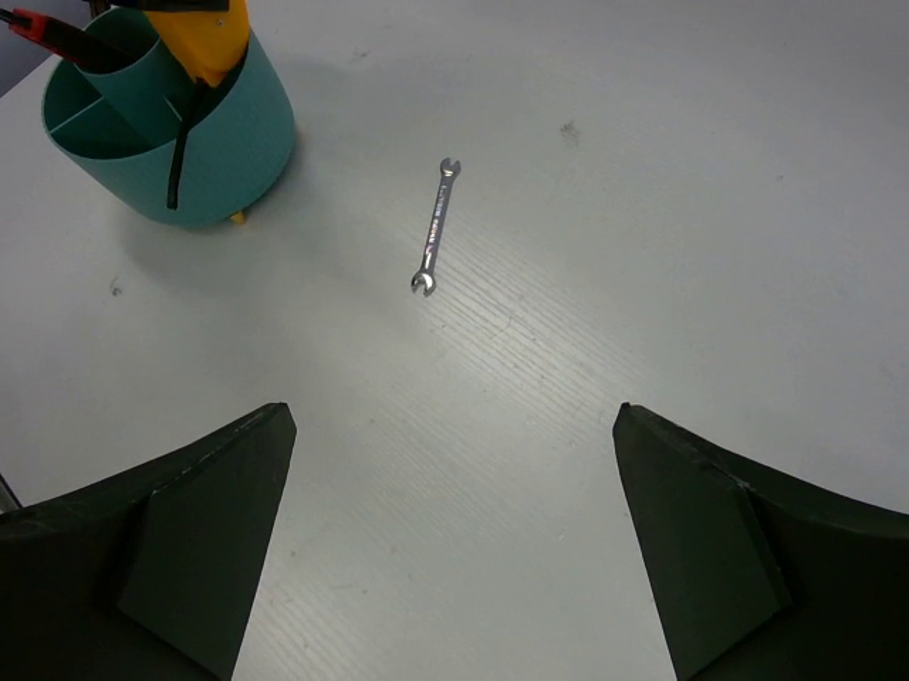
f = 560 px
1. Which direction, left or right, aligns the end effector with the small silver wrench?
Left
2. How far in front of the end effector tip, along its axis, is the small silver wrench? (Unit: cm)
19.3cm
